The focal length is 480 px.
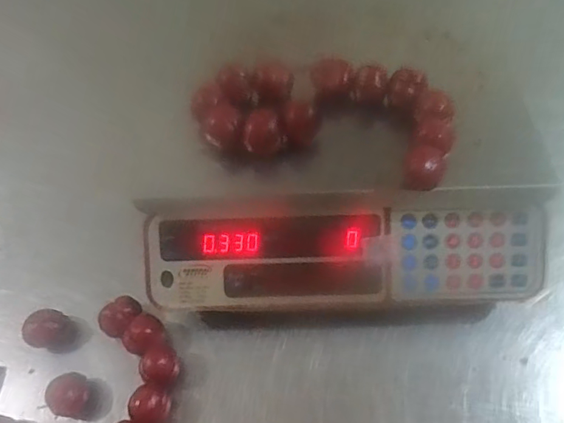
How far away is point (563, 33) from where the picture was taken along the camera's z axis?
61.7cm

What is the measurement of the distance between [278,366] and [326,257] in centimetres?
10.9

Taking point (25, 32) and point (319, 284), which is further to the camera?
point (25, 32)

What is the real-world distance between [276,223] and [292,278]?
0.168 ft

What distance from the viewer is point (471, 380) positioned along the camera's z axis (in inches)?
16.36

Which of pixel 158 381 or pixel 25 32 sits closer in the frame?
pixel 158 381

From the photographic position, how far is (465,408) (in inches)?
15.96

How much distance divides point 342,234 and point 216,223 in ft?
0.367

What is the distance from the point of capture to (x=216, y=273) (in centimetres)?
43.0

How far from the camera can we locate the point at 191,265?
430mm

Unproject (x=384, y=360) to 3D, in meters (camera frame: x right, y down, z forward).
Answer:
(0.092, 0.134, 0.427)

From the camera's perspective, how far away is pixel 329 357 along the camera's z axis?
433mm

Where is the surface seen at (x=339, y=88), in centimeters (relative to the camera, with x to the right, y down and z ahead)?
(5.3, -11.2, 43.7)

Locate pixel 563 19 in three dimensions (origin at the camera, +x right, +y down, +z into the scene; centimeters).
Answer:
(37.4, -25.5, 62.0)

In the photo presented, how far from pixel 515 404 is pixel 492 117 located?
0.251 m

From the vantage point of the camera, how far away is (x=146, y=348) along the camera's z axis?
0.433m

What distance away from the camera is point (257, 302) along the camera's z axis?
0.430m

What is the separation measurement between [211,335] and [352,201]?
0.610ft

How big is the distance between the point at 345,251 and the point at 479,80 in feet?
0.691

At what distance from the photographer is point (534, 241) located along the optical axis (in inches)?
15.72
